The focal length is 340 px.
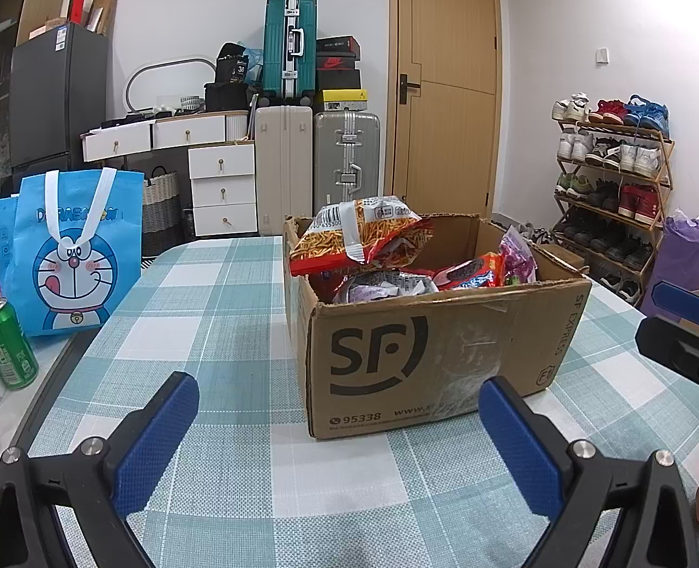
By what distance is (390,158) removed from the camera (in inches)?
102.71

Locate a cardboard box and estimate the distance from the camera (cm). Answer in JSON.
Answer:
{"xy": [429, 357], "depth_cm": 22.1}

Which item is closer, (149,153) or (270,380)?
(270,380)

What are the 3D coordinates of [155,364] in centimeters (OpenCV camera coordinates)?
(-20.5, 8.6, 30.6)

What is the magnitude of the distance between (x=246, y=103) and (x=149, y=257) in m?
1.216

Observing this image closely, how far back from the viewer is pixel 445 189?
283.1 cm

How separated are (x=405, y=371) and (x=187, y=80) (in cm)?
264.3

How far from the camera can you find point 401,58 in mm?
2237

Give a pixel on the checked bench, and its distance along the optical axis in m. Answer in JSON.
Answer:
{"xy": [239, 537], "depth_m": 0.161}

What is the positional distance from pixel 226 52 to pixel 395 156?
1553 mm

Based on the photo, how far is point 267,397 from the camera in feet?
0.936

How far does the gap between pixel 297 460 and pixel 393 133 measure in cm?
268.9

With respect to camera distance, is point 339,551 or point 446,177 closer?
point 339,551

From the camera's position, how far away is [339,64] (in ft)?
6.188

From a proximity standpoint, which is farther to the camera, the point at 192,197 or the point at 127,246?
the point at 192,197

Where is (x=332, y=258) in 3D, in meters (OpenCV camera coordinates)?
(-0.011, -0.017, 0.224)

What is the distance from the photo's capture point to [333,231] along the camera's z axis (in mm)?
230

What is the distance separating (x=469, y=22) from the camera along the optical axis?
2.159m

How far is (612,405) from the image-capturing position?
0.843ft
